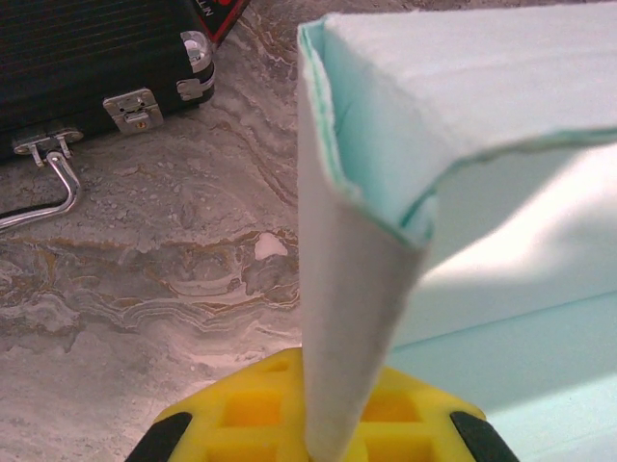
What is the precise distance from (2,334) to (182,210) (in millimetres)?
124

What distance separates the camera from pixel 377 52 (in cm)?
6.1

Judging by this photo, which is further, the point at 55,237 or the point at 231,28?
the point at 231,28

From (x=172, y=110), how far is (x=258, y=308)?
0.138 m

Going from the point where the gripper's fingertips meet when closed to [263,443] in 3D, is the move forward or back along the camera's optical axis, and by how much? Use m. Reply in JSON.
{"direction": "back", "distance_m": 0.035}

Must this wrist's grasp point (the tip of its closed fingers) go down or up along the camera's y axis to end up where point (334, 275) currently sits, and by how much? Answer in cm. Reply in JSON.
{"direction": "up", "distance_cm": 2.9}

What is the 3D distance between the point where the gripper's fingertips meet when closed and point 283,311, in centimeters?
15.9

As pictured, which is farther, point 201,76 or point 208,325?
point 208,325

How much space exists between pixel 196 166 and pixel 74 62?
3.51 inches

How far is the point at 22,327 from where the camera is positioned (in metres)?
0.220

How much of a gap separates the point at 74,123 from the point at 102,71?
3.8cm

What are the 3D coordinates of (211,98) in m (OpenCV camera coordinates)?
(-0.072, -0.094, 0.267)

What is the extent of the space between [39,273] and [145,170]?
3.49 inches

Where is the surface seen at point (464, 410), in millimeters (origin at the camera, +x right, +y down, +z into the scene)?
(25, 30, 63)

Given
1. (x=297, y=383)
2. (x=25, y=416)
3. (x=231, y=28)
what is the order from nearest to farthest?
1. (x=297, y=383)
2. (x=25, y=416)
3. (x=231, y=28)

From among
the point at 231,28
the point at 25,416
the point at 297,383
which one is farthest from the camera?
the point at 231,28

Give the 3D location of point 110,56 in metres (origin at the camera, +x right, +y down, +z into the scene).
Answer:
(-0.105, -0.091, 0.193)

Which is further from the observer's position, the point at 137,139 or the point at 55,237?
the point at 137,139

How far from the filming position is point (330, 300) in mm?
51

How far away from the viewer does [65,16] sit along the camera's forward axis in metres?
0.192

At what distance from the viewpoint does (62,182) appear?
220 millimetres

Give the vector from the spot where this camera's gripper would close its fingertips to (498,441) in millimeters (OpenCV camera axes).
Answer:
(26, -4, -37)

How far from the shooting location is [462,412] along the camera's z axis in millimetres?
63

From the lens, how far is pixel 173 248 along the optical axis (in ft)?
0.799

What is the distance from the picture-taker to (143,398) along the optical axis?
0.737 feet

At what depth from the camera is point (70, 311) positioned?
8.90 inches

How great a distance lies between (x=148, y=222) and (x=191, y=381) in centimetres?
10.4
